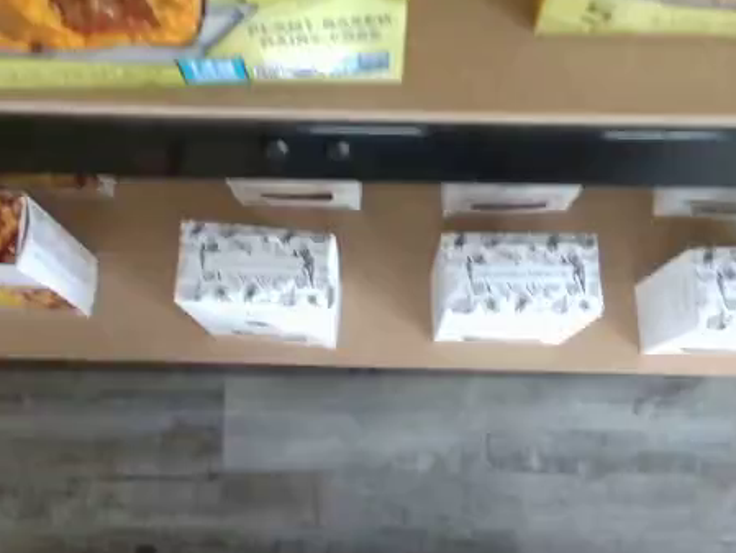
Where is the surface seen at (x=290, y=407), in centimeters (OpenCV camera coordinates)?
(-7.8, 13.3, 99.9)

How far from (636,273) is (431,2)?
0.687 metres

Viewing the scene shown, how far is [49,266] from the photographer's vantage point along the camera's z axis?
0.823 meters

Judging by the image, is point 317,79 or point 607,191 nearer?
point 317,79

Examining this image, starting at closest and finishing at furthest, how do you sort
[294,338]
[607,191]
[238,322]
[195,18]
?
[195,18]
[238,322]
[294,338]
[607,191]

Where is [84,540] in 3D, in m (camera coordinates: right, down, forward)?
(-0.279, 0.260, 0.975)

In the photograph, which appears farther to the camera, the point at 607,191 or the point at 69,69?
the point at 607,191

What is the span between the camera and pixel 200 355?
93.9 cm

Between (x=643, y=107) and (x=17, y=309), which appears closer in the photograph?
(x=643, y=107)

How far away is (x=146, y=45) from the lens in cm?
27.5

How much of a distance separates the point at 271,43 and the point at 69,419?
802 millimetres

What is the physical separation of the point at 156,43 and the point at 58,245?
0.602 meters

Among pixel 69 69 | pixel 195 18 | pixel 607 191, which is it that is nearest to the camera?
pixel 195 18

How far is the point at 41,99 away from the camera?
0.303m

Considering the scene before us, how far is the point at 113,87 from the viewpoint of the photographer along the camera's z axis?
30.0 centimetres

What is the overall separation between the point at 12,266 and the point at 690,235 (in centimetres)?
61.6

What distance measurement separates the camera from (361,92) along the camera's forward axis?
0.302m

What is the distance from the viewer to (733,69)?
0.304m

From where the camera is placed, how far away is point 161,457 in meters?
0.991

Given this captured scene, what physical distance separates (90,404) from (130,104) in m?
0.751

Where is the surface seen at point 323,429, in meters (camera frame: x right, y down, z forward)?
(-0.045, 0.154, 0.994)

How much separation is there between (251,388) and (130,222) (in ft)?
0.673

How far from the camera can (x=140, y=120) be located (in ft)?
1.025
